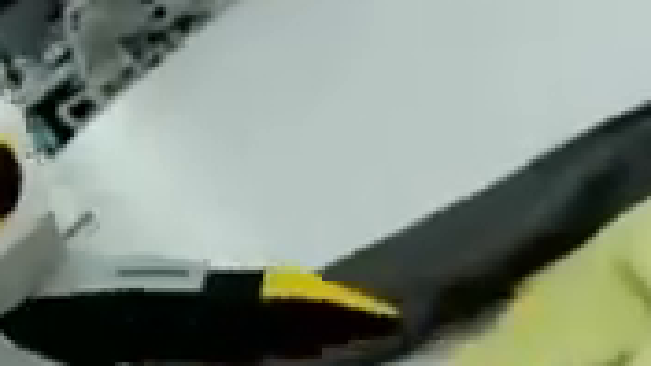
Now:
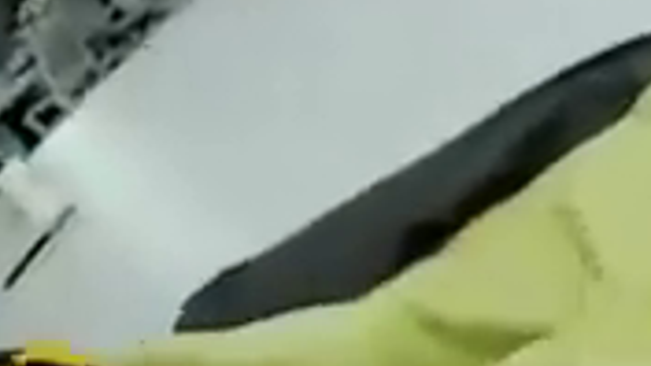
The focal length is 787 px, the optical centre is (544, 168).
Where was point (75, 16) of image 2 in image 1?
[115, 13]
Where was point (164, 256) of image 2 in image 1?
hidden
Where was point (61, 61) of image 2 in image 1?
[97, 56]
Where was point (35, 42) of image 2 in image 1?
[72, 36]
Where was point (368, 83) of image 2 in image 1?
[406, 109]
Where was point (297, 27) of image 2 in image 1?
[336, 43]
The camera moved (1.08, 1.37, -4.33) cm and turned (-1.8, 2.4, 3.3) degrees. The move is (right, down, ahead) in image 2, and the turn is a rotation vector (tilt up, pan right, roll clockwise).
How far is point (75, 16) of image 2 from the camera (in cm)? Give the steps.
Same point in image 1: (115, 13)
Lens distortion: too large to triangulate
Depth ~ 440.2 cm
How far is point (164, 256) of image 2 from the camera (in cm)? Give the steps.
Same point in image 1: hidden, so can't triangulate
Depth ~ 63.9 cm
